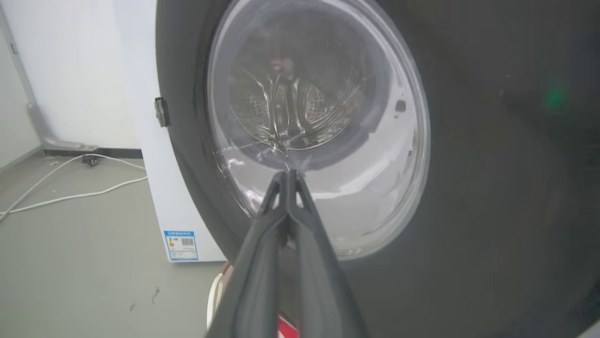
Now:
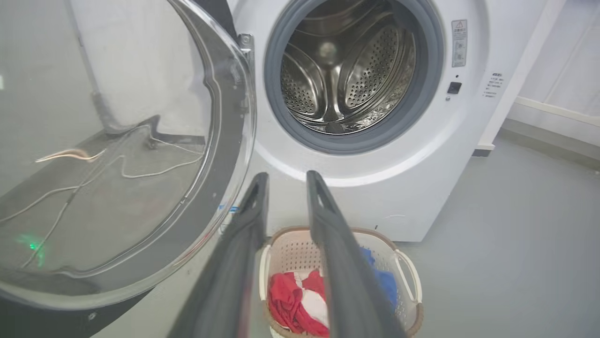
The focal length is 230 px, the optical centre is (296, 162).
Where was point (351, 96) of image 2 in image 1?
[311, 110]
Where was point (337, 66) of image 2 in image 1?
[295, 82]
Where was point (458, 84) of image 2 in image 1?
[404, 103]
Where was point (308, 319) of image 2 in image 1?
out of view
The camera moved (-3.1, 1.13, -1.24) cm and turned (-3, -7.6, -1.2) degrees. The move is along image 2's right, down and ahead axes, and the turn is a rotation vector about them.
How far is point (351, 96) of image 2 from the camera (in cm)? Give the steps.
Match in image 1: (311, 110)
Lens distortion: small
With the camera's turn undone = (311, 110) rotated by (3, 7.6, 1.2) degrees = (344, 97)
Disparity in x = 344 - 351 = -7 px, too small to triangulate
Estimated depth ≈ 84.1 cm
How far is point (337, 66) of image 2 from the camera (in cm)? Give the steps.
Match in image 1: (295, 82)
Lens distortion: small
With the camera's turn undone = (295, 82) rotated by (3, 7.6, 1.2) degrees = (328, 68)
Disparity in x = 328 - 337 = -9 px, too small to triangulate
Estimated depth ≈ 78.3 cm
